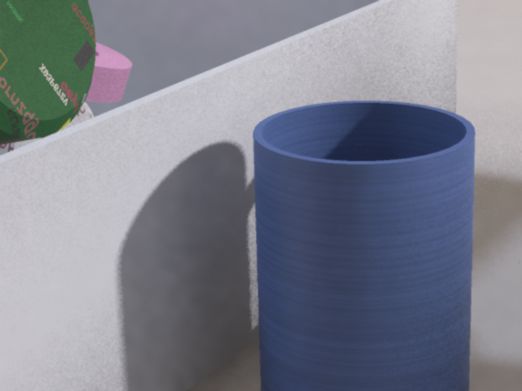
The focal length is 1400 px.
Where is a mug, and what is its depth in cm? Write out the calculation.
Pixel: (364, 247)
Edges: (256, 245), (471, 245)
Span in pixels = 471 − 256 = 215 px
Real span ≈ 7.7 cm
Distance from the camera = focal length × real span / span in pixels = 1400 × 7.7 / 215 = 50.1 cm
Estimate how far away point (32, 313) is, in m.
0.455
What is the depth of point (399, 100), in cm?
67.2
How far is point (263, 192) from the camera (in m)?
0.492
